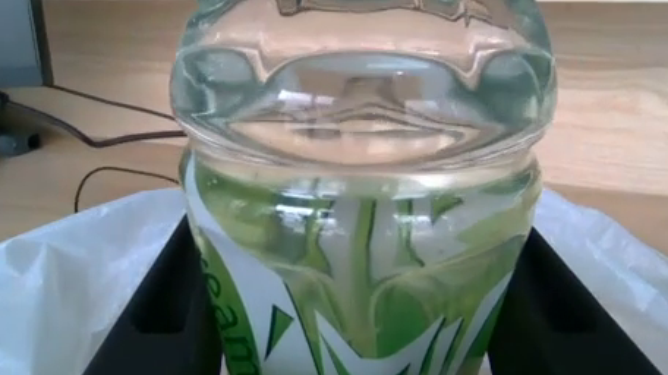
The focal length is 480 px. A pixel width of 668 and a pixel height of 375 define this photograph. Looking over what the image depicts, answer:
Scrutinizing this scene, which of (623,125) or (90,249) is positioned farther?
(623,125)

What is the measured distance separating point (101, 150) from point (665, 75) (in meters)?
0.515

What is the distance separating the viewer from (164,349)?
0.250 feet

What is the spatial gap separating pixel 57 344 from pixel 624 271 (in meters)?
0.202

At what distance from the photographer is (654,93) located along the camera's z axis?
387 mm

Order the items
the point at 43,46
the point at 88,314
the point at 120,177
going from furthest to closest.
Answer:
1. the point at 120,177
2. the point at 43,46
3. the point at 88,314

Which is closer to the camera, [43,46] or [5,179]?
[43,46]

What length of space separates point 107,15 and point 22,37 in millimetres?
107

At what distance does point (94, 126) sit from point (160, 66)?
0.108 m

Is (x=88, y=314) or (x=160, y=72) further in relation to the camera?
(x=160, y=72)

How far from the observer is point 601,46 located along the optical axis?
1.248 feet

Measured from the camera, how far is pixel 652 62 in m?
0.378

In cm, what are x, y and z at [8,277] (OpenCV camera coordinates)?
(-7.9, 2.2, 11.3)

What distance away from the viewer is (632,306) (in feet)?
0.644

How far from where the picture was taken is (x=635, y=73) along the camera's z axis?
15.12 inches

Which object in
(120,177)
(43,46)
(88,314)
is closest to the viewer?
(88,314)

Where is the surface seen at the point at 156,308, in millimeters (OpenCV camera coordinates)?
(-32, 22, 86)

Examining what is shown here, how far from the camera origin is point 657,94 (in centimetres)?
38.7

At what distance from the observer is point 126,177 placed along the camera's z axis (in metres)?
0.449

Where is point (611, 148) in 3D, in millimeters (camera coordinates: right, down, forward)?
(230, -32, 413)

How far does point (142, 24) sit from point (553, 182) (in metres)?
0.399

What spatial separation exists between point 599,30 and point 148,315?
398mm

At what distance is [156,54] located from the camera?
1.521 feet
